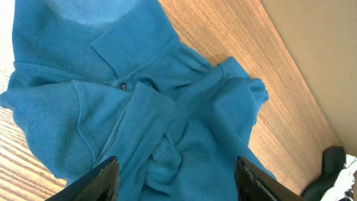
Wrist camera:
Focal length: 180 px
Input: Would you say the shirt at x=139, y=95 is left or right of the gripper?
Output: The shirt at x=139, y=95? left.
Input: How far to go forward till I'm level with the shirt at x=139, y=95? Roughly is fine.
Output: Close to 6 inches.
